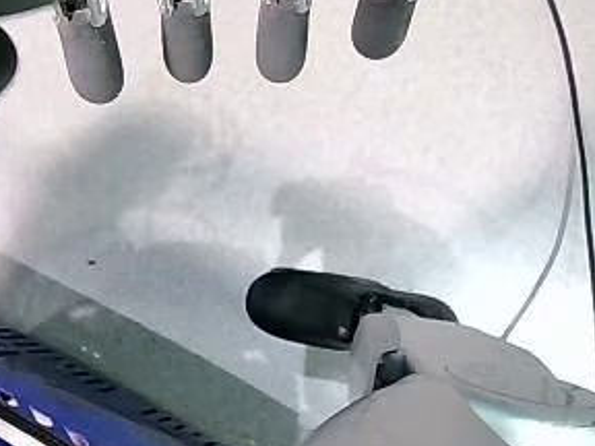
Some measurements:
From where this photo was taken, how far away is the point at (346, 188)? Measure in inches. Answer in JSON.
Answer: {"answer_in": 24.5}
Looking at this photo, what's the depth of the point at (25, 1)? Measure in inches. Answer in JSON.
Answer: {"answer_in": 2.3}
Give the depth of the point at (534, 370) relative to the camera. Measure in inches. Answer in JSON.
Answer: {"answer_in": 12.7}
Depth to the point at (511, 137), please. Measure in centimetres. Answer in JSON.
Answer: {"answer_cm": 60.6}
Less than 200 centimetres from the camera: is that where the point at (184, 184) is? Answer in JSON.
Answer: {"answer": true}
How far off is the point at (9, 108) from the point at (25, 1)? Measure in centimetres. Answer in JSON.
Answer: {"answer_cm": 65.4}
